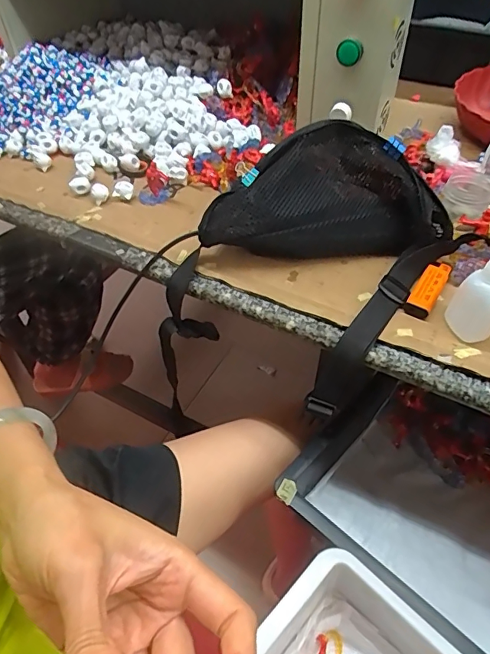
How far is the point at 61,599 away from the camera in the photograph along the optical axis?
0.188 metres

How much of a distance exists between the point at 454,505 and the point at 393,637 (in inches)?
7.38

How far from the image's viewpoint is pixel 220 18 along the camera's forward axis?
0.873 meters

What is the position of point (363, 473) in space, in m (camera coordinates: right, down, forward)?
(0.156, 0.193, 0.613)

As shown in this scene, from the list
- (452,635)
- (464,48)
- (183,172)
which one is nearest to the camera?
(452,635)

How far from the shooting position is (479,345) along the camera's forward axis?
42.2 cm

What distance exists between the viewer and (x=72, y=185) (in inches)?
24.30

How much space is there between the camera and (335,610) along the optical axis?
489mm

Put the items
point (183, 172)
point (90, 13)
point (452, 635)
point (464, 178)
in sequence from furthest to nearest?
point (90, 13) > point (183, 172) > point (464, 178) > point (452, 635)

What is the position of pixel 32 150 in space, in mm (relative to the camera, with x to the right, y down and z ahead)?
(-316, -261, 691)

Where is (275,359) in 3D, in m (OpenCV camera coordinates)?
(0.088, 0.095, 1.350)

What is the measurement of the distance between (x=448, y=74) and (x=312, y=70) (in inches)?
13.94

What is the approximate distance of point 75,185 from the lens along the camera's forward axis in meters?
0.617

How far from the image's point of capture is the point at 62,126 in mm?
726

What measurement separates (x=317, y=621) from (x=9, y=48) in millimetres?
1049

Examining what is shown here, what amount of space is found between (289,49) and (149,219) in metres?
0.357

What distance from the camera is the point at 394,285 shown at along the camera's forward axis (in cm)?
45.9

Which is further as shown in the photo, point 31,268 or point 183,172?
point 31,268

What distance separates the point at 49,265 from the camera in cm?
83.7

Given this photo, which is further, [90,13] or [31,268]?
[90,13]

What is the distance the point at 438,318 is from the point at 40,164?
0.577 m

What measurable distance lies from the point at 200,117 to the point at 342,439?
49.2 cm

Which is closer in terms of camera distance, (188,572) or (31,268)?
(188,572)
